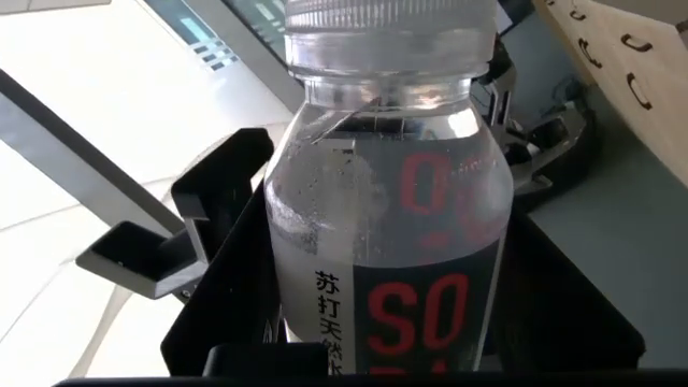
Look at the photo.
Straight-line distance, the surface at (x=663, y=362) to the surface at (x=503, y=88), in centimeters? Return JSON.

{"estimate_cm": 104.3}

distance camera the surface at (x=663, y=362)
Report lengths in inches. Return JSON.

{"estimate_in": 37.4}

